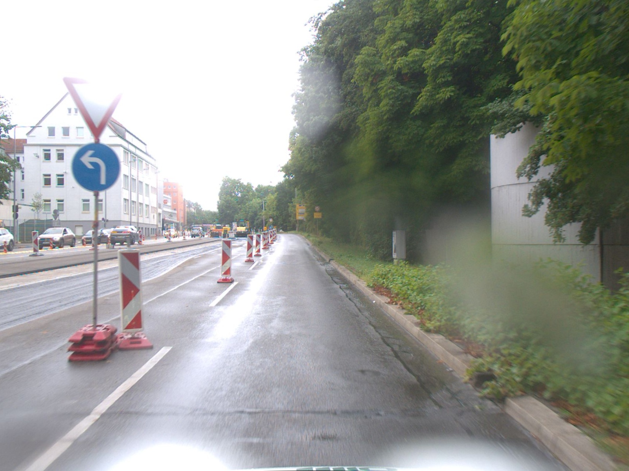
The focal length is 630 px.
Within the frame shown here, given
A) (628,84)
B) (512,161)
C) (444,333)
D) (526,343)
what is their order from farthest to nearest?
1. (512,161)
2. (444,333)
3. (628,84)
4. (526,343)

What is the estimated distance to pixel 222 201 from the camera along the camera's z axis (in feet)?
63.3

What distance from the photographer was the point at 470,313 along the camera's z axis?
7.90 metres

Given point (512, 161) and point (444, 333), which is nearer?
point (444, 333)

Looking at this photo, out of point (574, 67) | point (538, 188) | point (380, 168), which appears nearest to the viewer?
point (574, 67)

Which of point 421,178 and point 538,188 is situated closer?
point 538,188

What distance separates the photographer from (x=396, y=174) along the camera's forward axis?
22893 millimetres

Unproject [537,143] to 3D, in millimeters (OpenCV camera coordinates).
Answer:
(4602, -1816, 13061)

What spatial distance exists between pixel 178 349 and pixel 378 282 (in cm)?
837

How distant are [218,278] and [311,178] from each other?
34.7 meters

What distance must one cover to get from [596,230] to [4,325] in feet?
36.7

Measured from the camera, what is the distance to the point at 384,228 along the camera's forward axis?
27.4m

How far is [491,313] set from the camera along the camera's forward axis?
282 inches

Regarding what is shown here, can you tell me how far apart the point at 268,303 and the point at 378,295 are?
2494 mm

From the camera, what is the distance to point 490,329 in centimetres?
707

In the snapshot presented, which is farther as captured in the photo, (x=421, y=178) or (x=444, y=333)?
(x=421, y=178)

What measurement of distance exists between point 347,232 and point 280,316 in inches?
1694

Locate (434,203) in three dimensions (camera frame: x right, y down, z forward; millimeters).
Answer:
(4209, -1082, 22213)

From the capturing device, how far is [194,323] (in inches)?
416

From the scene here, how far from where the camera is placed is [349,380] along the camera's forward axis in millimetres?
6601

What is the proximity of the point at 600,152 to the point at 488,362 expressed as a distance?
3.85 metres

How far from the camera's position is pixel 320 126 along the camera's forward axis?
3187 cm

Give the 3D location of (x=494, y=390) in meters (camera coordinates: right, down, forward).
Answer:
(1.68, 1.38, 5.94)
